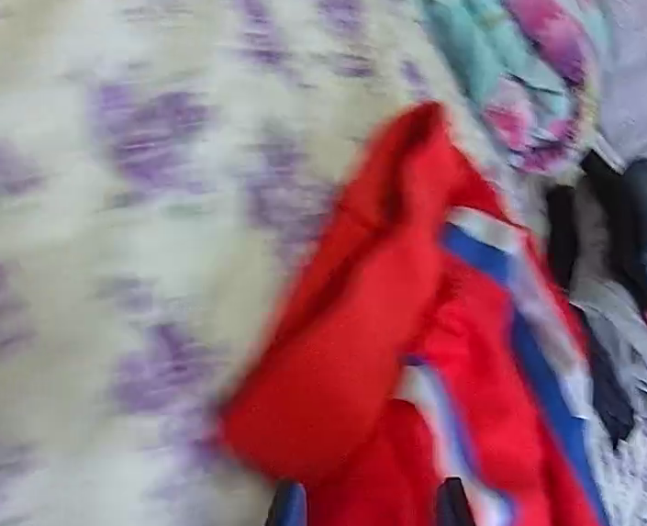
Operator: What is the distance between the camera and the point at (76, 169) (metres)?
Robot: 0.137
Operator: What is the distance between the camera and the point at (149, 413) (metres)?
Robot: 0.129
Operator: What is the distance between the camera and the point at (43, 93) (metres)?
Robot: 0.134
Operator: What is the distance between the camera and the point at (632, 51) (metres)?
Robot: 0.710
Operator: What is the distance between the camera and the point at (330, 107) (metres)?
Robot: 0.265
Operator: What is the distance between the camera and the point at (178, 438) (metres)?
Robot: 0.134
